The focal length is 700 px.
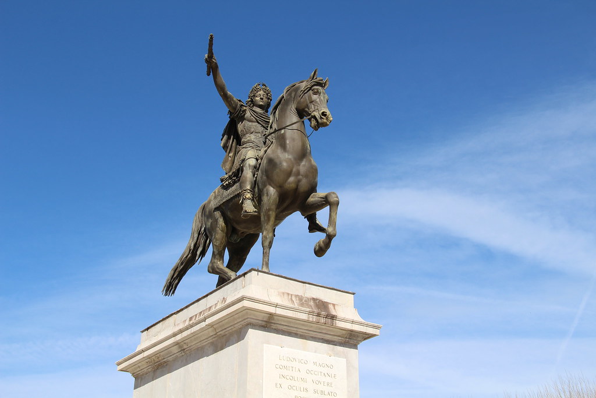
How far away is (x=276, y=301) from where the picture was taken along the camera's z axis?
995 centimetres

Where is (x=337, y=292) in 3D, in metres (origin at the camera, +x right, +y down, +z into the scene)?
(0.62, 1.47, 10.95)

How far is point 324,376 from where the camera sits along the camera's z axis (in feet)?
32.9

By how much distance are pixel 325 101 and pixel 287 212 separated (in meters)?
1.98

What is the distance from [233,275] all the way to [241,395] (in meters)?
3.19

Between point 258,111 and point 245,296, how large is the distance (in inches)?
191

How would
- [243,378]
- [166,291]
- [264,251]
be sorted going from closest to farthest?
1. [243,378]
2. [264,251]
3. [166,291]

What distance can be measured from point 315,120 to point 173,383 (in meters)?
4.82

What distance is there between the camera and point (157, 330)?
11.9m

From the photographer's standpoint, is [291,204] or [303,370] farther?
[291,204]

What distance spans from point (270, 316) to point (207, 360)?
139 cm

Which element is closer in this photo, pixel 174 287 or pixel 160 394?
pixel 160 394

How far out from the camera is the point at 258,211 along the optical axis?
11.8 meters

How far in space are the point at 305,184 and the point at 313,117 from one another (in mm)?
1134

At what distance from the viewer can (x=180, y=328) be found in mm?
10945

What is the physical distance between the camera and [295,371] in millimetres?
9805

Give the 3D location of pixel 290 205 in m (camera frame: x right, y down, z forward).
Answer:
(-0.12, 0.12, 11.71)

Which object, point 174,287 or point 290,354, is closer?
point 290,354

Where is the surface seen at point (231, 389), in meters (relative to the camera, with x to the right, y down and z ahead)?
(-0.92, 2.63, 9.67)

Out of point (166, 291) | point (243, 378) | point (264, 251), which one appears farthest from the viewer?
point (166, 291)

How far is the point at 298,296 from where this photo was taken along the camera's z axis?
10.3m

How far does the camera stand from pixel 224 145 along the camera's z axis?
13547 millimetres

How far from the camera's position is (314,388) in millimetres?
9828
